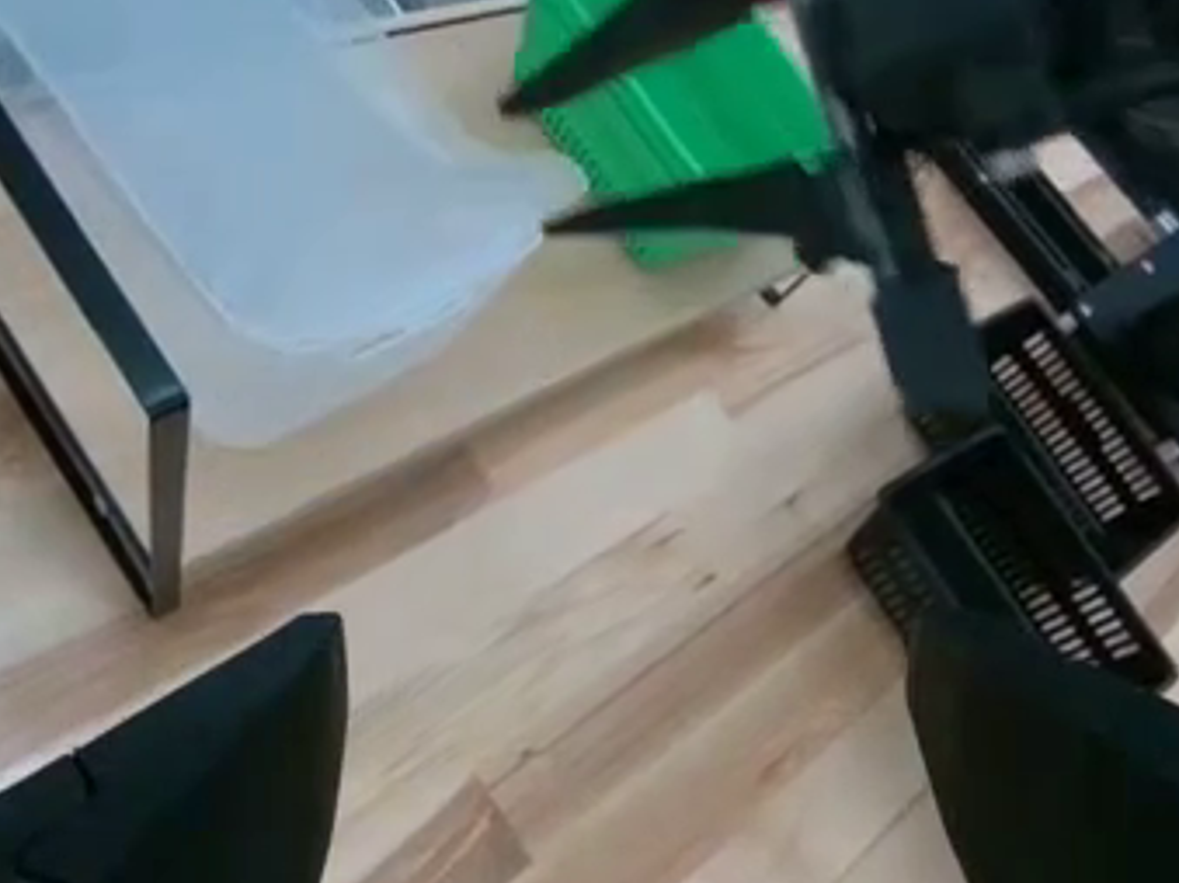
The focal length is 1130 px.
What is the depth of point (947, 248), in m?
0.762
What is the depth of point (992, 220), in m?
0.794
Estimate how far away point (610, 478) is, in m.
0.542
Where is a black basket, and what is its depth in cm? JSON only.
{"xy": [1076, 425], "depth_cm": 67.7}
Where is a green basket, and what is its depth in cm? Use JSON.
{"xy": [711, 112], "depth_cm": 59.7}
